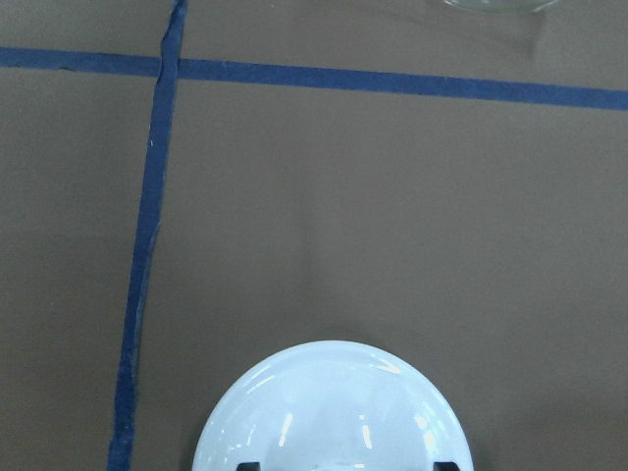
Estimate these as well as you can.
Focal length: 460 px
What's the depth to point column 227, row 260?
Seen from the camera, point column 227, row 260 lies at a depth of 7.9 inches.

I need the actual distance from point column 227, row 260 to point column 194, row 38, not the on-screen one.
Point column 227, row 260 and point column 194, row 38 are 4.2 inches apart.

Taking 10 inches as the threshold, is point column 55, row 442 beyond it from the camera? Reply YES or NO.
NO

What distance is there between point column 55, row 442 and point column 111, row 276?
A string stretched from point column 55, row 442 to point column 111, row 276 would measure 2.8 inches.

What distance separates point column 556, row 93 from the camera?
From the lens, point column 556, row 93 is about 8.4 inches away.

